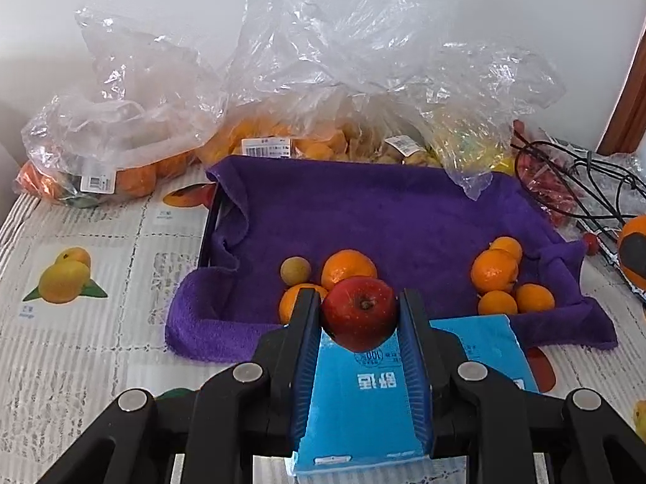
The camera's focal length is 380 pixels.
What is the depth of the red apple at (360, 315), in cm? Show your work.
Actual size ≈ 2.4 cm
Edges: (360, 275), (360, 352)
Apparent size = 352 − 275 = 77 px
Depth = focal length × actual size ÷ apparent size = 380 × 2.4 ÷ 77 = 11.8 cm
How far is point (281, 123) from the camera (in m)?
0.384
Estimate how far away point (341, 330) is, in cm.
11.1
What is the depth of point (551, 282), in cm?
33.3
